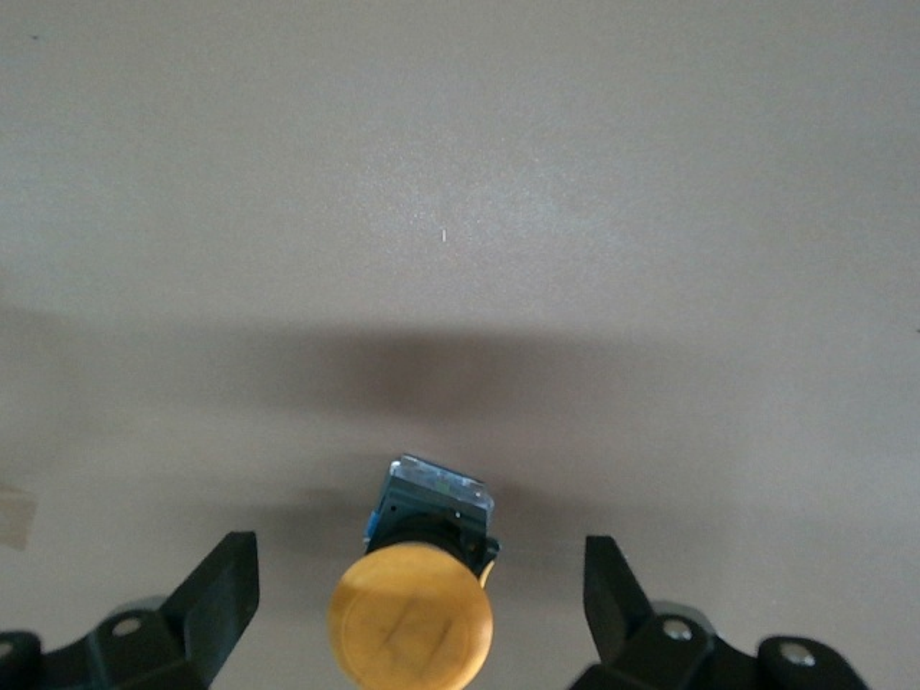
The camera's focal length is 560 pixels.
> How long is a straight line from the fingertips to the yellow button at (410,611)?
3.8 centimeters
